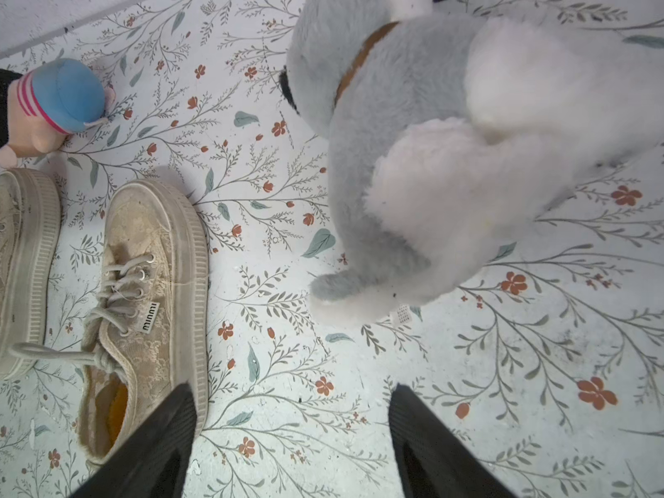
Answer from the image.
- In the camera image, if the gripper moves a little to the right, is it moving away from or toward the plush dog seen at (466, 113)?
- toward
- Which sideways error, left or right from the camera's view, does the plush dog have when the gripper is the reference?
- right
